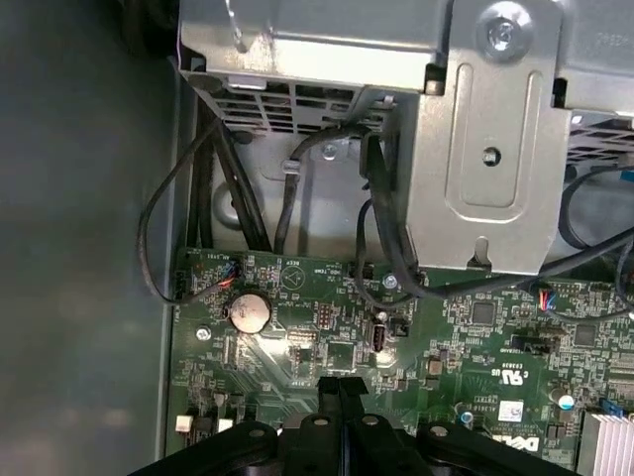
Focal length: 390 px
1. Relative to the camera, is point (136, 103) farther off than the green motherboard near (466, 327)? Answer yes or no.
No.
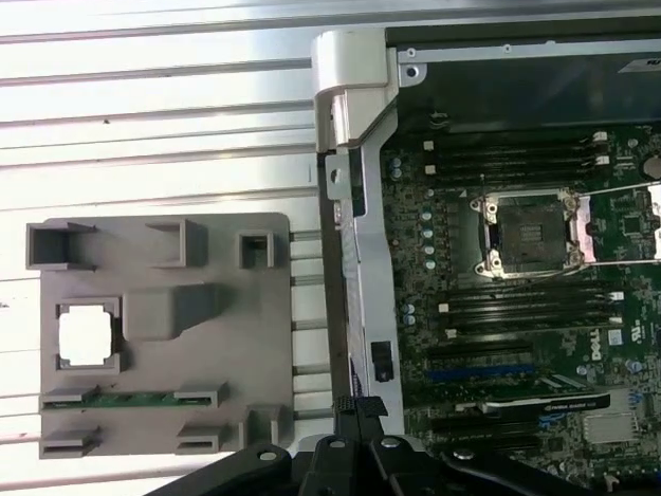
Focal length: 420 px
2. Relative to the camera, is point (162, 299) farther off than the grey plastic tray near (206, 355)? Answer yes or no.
No.
